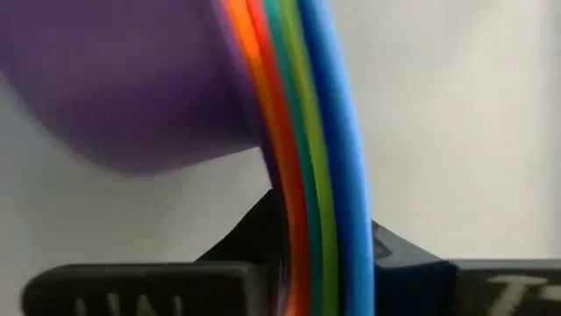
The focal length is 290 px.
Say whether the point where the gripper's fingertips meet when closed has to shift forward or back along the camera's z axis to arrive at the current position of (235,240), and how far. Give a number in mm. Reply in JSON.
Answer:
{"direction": "back", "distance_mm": 42}

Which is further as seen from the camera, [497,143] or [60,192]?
[497,143]

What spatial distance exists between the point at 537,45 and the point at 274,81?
0.275 meters

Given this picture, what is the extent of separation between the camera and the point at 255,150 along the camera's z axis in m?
0.151

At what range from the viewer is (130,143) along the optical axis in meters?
0.130

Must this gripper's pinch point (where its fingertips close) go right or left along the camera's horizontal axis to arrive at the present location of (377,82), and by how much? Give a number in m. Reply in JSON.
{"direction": "right", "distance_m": 0.049}

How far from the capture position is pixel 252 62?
62 millimetres

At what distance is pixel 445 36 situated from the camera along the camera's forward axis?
0.194 meters

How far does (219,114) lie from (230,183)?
0.116 ft

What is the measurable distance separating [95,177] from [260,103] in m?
0.103

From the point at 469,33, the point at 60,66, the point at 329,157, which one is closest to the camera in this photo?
the point at 329,157

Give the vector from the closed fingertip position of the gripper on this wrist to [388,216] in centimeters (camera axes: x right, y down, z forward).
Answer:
(6.1, 2.0, 8.0)

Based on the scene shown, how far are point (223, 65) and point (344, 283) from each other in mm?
111

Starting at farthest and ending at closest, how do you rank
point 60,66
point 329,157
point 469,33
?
1. point 469,33
2. point 60,66
3. point 329,157

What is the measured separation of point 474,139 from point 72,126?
251mm

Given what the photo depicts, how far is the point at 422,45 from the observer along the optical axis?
0.188m

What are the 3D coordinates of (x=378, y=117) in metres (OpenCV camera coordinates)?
(0.061, -0.026, 0.180)

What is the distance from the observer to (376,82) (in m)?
0.177

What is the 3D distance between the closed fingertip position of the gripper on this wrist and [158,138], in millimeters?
77

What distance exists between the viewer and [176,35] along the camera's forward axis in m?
0.130

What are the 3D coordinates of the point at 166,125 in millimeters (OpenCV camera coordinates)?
(-54, -15, 134)

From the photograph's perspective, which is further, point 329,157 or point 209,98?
point 209,98

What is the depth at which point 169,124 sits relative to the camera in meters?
0.134

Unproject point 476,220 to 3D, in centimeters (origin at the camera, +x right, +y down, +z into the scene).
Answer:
(15.2, 4.8, 22.0)

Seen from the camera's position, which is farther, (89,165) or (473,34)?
(473,34)

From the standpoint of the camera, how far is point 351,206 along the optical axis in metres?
0.061

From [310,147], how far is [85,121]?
0.111 meters
